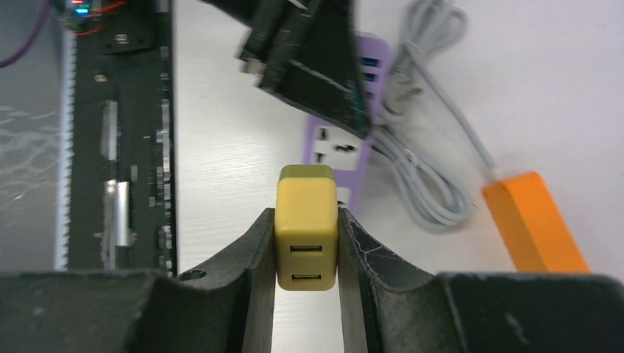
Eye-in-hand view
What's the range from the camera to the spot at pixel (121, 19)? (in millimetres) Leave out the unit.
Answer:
379
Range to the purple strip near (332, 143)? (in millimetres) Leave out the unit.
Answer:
227
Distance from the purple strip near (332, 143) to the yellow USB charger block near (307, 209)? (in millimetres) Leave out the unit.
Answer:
108
